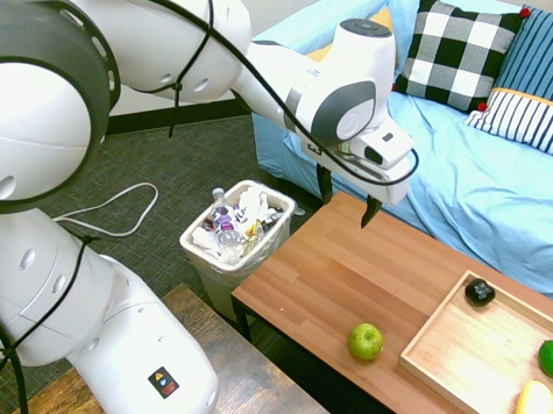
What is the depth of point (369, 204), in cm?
77.6
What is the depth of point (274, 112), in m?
0.610
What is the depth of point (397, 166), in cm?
68.4
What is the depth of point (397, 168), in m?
0.684
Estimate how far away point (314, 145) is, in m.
0.785
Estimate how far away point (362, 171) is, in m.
0.733
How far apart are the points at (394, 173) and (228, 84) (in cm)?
35.2
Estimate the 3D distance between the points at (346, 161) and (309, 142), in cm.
8.2
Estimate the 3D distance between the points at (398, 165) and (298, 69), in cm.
21.1
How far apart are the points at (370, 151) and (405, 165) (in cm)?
6.2
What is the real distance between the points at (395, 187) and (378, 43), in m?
0.214
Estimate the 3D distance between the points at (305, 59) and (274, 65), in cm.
4.1
